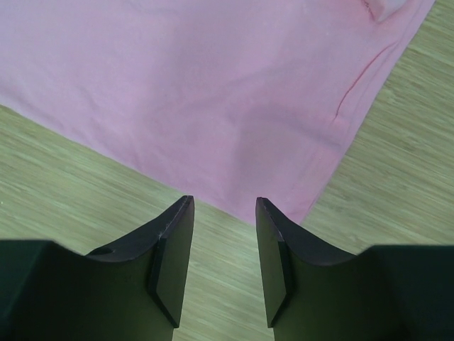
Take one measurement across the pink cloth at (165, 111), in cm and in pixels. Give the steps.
True span ≈ 30.8 cm
Edge pixels: (17, 111), (367, 111)
Span in the image = 367 - 17 = 350 px
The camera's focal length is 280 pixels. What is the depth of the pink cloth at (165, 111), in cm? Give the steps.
Distance = focal length * true span / span in the image = 280 * 30.8 / 350 = 24.6 cm
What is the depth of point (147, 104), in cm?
24.1
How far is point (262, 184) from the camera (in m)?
0.244
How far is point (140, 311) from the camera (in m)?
0.067
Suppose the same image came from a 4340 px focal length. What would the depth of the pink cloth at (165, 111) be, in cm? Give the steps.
Distance = focal length * true span / span in the image = 4340 * 30.8 / 350 = 381.9 cm
